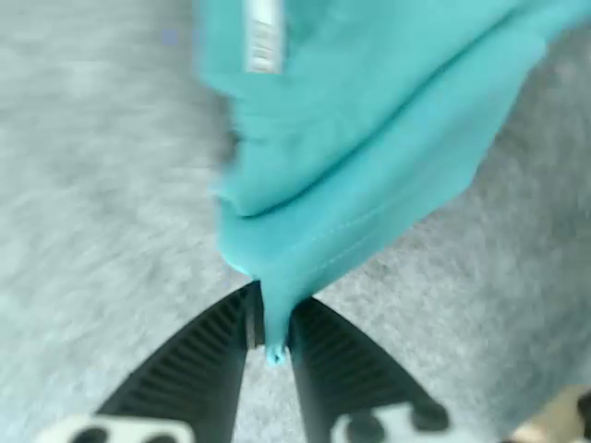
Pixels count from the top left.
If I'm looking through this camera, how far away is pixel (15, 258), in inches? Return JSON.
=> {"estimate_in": 7.9}
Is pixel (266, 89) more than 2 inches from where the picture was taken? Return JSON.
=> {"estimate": true}
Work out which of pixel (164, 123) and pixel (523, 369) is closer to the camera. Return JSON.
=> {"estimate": "pixel (164, 123)"}
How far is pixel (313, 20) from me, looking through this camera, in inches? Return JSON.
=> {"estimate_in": 5.6}
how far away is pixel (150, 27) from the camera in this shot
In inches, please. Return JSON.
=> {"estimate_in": 6.2}
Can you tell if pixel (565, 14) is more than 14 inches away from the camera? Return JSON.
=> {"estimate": false}
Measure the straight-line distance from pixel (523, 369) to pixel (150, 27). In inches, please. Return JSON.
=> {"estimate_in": 8.7}
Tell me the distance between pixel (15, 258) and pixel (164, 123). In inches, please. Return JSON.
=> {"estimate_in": 4.1}
